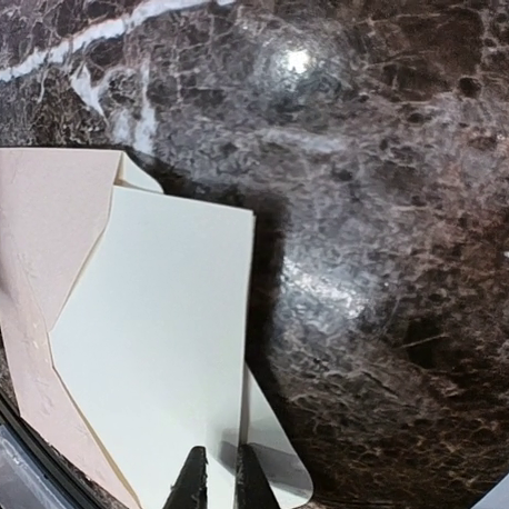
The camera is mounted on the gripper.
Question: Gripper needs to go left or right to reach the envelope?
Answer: left

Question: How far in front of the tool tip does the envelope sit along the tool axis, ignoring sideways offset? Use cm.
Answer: approximately 4.5 centimetres

